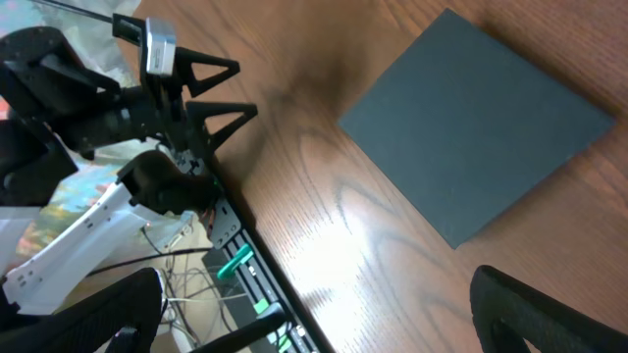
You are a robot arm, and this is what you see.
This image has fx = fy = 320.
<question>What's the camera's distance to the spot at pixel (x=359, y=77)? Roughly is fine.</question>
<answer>It's 490 millimeters away.</answer>
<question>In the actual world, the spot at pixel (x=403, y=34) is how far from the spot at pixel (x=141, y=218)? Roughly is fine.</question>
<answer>465 millimeters or so.</answer>
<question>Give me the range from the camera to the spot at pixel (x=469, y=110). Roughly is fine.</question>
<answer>Somewhere near 336 millimeters.</answer>
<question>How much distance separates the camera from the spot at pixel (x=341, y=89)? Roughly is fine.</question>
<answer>The spot at pixel (x=341, y=89) sits about 501 millimeters away.</answer>
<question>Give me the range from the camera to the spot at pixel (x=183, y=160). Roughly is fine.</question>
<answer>581 millimeters or so.</answer>
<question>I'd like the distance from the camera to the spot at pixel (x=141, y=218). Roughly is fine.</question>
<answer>454 millimeters.</answer>
